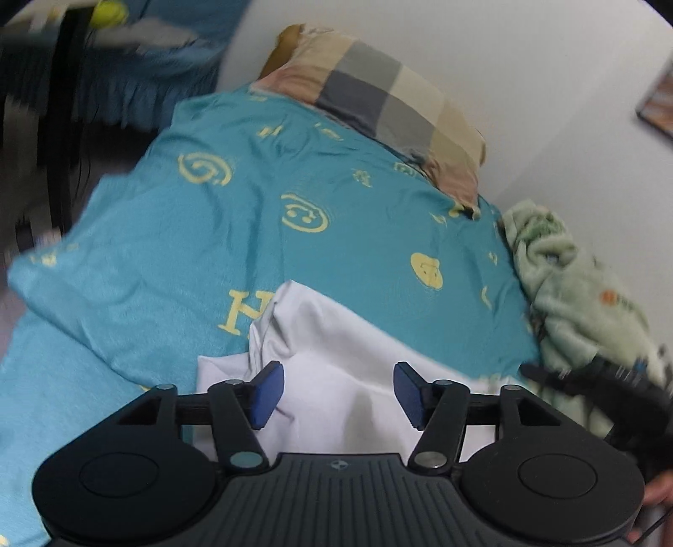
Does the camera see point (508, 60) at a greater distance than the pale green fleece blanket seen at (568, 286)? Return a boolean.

true

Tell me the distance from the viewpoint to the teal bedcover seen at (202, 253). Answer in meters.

0.262 m

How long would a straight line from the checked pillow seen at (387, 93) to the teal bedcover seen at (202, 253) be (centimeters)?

74.8 cm

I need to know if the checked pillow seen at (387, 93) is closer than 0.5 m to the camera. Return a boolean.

false

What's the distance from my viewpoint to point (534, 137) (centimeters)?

103.5 cm

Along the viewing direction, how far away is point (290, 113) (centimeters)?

56.7 cm

